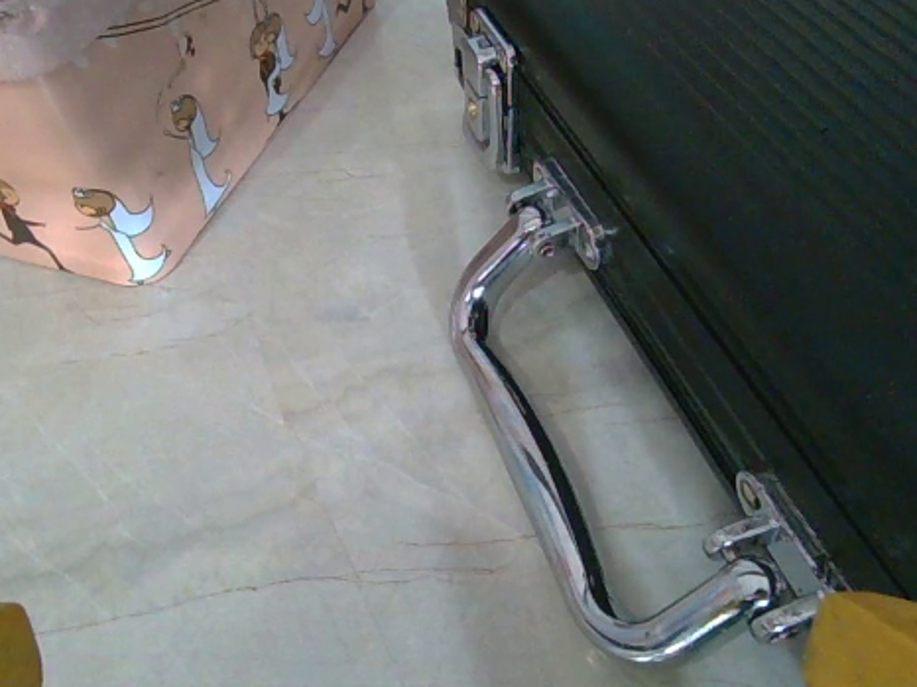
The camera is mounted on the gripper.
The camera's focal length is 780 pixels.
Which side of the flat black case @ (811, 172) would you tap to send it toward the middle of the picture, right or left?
Right.
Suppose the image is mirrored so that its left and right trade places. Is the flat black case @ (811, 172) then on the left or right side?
Left.
